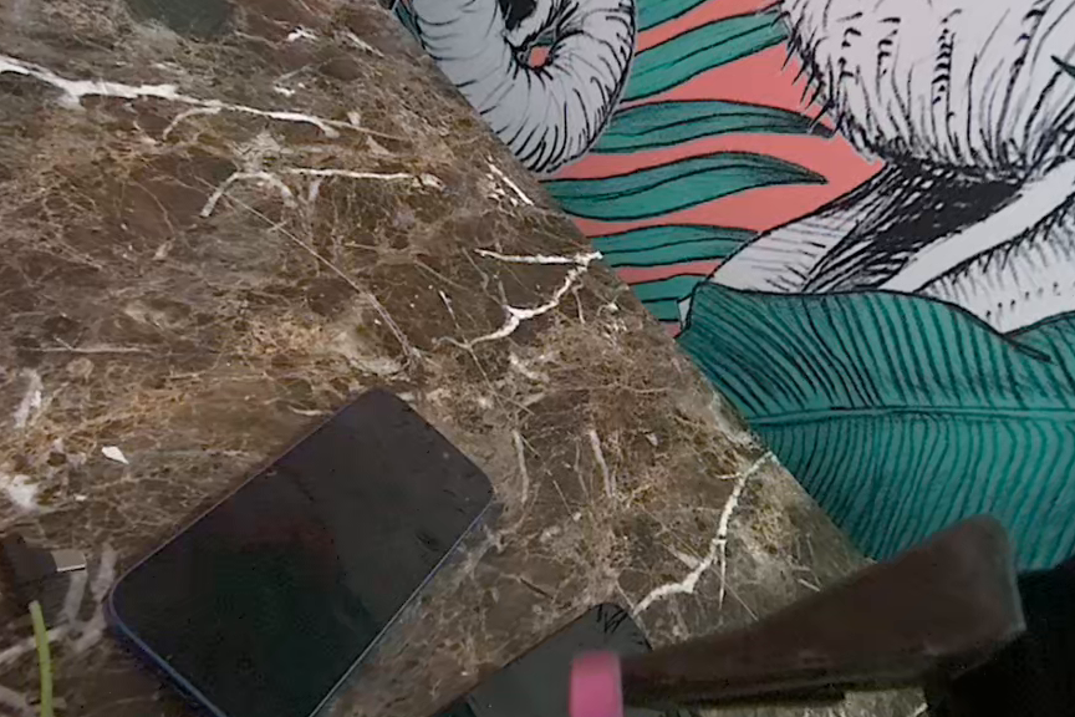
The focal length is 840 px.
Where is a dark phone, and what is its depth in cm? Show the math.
Location: (275, 588)
Edge pixels: (232, 493), (384, 630)
Size in the image = sqrt((384 - 232)^2 + (630 - 493)^2) = 205 px
Real size ≈ 7.0 cm
Distance = focal length * real size / size in the image = 840 * 7.0 / 205 = 28.7 cm
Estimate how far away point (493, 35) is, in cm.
69.1
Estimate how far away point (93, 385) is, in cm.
29.9
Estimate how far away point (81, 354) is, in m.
0.304
